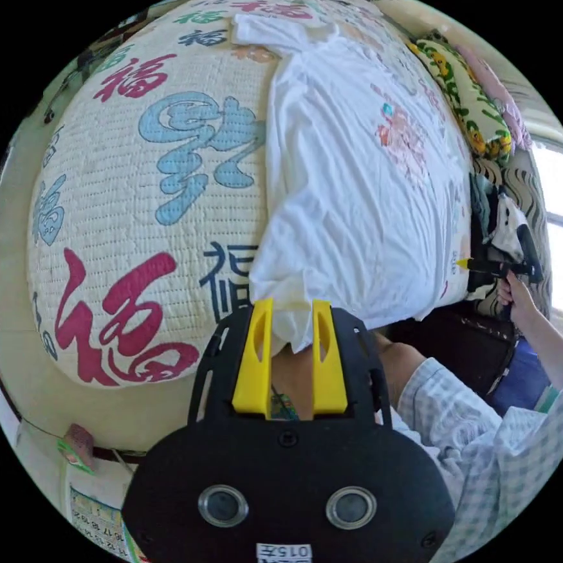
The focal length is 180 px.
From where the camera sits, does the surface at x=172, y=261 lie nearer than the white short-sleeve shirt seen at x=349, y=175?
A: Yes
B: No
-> A
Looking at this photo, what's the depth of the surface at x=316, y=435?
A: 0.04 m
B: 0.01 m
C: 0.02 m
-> A
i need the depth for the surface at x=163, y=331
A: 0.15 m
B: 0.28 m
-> A
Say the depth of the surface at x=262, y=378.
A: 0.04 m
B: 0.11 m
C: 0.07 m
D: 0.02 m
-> C
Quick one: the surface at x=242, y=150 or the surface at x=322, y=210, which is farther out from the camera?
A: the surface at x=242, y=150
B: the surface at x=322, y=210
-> B
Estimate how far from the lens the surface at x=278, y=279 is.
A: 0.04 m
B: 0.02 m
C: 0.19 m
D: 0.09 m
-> C
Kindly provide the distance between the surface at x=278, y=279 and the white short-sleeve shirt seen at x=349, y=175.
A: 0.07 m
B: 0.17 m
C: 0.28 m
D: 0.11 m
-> B
